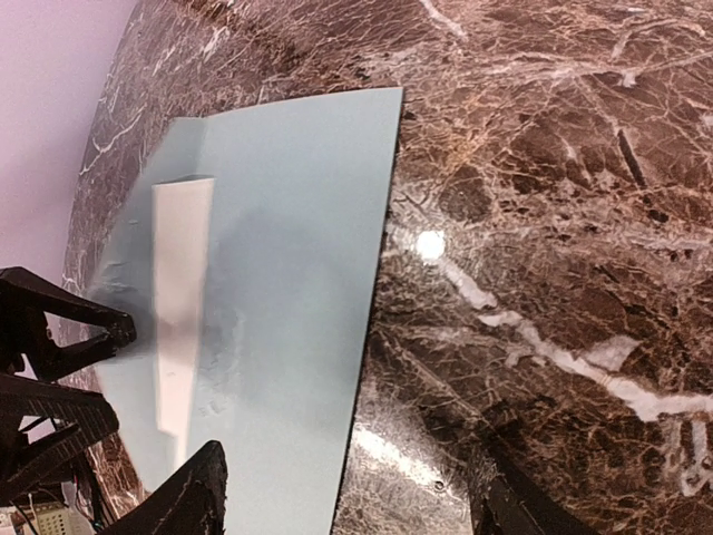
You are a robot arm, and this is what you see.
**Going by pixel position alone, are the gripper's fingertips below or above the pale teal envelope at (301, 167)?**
Below.

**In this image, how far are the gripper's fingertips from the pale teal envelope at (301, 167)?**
108 millimeters.

